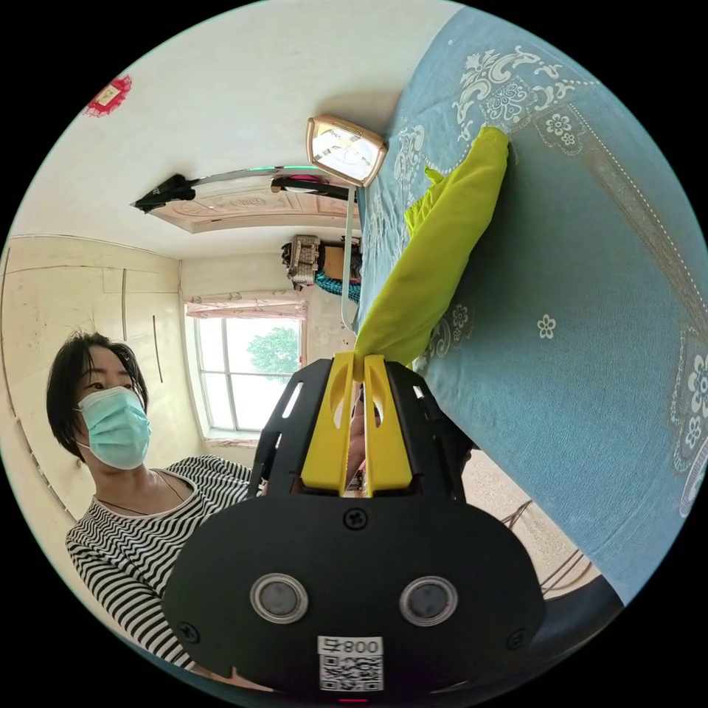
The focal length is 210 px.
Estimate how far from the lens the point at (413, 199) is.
It's about 0.51 m away.

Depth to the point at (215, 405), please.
Roughly 4.35 m.

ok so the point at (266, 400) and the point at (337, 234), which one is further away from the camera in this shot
The more distant is the point at (266, 400).

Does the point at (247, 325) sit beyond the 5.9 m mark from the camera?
nope

